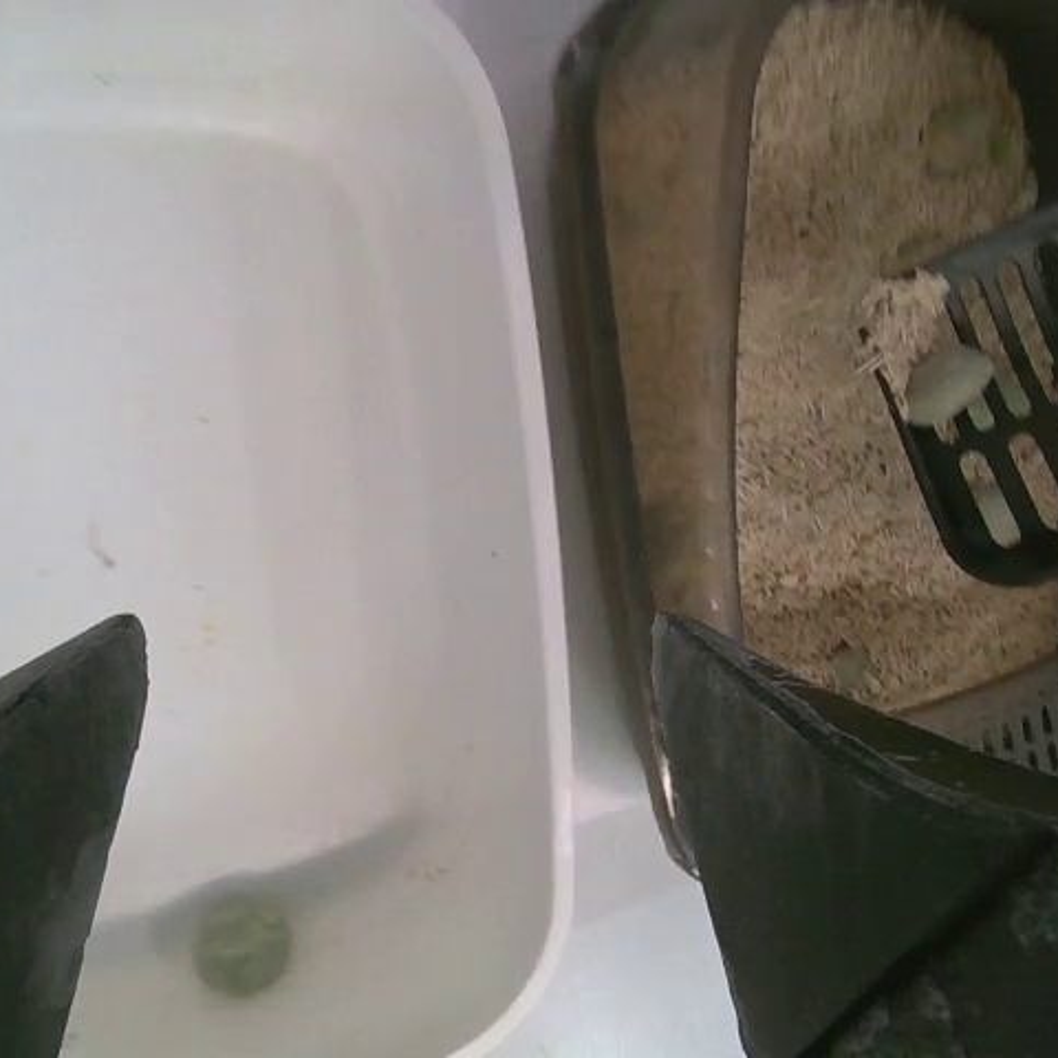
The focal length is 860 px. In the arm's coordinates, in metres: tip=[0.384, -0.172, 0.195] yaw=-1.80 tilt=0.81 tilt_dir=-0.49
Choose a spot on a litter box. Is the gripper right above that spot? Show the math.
Litter box: at (117, 307)
Spot straight below the gripper: (278, 533)
Gap right in the image ≈ -0.054 m
Gap up in the image ≈ 0.082 m
Image right, in the arm's axes = (cos(yaw), sin(yaw)) = (cos(-1.80), sin(-1.80)) = (-0.227, -0.974)
Image up, in the arm's axes = (-sin(yaw), cos(yaw)) = (0.974, -0.227)
Move = gap right × image right + gap up × image up = -0.054 × (-0.227, -0.974) + 0.082 × (0.974, -0.227) = (0.092, 0.034) m
New position = tip + move = (0.384, -0.172) + (0.092, 0.034) = (0.476, -0.138) m
Length of the move = √(0.092² + 0.034²) = 0.098 m
Lined up (within 0.02 m)? 0.098 ≥ 0.02, so no
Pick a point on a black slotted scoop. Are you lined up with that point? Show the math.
Black slotted scoop: at (1008, 541)
Spot straight below the gripper: (278, 533)
Gap right in the image ≈ 0.233 m
Gap up in the image ≈ 0.001 m
Image right, in the arm's axes = (cos(yaw), sin(yaw)) = (cos(-1.80), sin(-1.80)) = (-0.227, -0.974)
Image up, in the arm's axes = (-sin(yaw), cos(yaw)) = (0.974, -0.227)
Move = gap right × image right + gap up × image up = 0.233 × (-0.227, -0.974) + 0.001 × (0.974, -0.227) = (-0.052, -0.227) m
New position = tip + move = (0.384, -0.172) + (-0.052, -0.227) = (0.332, -0.399) m
Length of the move = √((-0.052)² + (-0.227)²) = 0.233 m
Lined up (within 0.02 m)? 0.233 ≥ 0.02, so no
